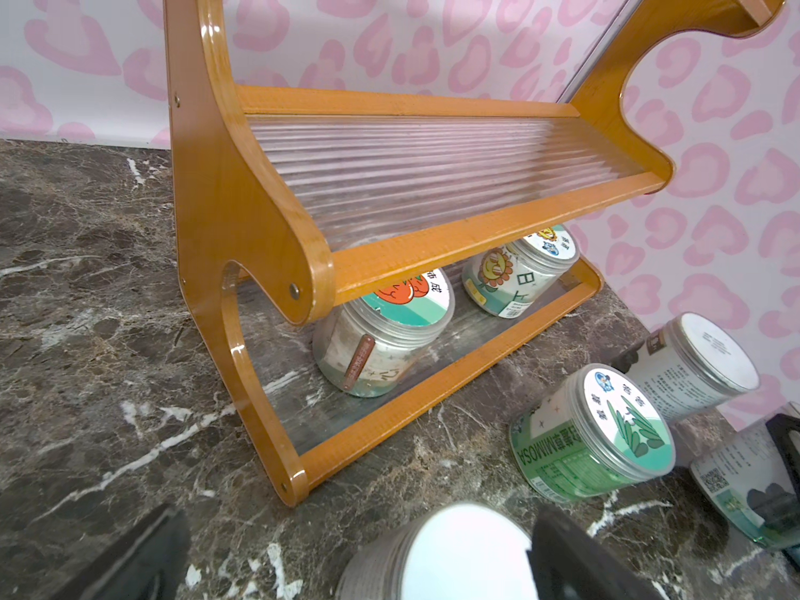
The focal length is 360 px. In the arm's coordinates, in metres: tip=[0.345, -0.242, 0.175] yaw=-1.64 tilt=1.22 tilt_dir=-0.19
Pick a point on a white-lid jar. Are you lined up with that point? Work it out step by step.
White-lid jar: at (376, 332)
Going straight down, the gripper lands at: (269, 598)
Offset right in the picture ≈ 0.035 m
Offset up in the picture ≈ 0.122 m
Picture right, in the arm's axes = (cos(yaw), sin(yaw)) = (cos(-1.64), sin(-1.64)) = (-0.069, -0.998)
Picture up, in the arm's axes = (-sin(yaw), cos(yaw)) = (0.998, -0.069)
Move = offset right * picture right + offset up * picture up = 0.035 * (-0.069, -0.998) + 0.122 * (0.998, -0.069) = (0.119, -0.043) m
New position = tip + move = (0.345, -0.242) + (0.119, -0.043) = (0.464, -0.285) m
Distance to move = sqrt(0.119^2 + (-0.043)^2) = 0.127 m
Lined up (within 0.02 m)? 0.127 >= 0.02, so no
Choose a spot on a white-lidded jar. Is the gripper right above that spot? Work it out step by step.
White-lidded jar: at (693, 367)
Going straight down, the gripper lands at: (269, 598)
Offset right in the picture ≈ 0.361 m
Offset up in the picture ≈ 0.168 m
Picture right, in the arm's axes = (cos(yaw), sin(yaw)) = (cos(-1.64), sin(-1.64)) = (-0.069, -0.998)
Picture up, in the arm's axes = (-sin(yaw), cos(yaw)) = (0.998, -0.069)
Move = offset right * picture right + offset up * picture up = 0.361 * (-0.069, -0.998) + 0.168 * (0.998, -0.069) = (0.143, -0.372) m
New position = tip + move = (0.345, -0.242) + (0.143, -0.372) = (0.488, -0.614) m
Distance to move = sqrt(0.143^2 + (-0.372)^2) = 0.399 m
Lined up (within 0.02 m)? 0.399 >= 0.02, so no
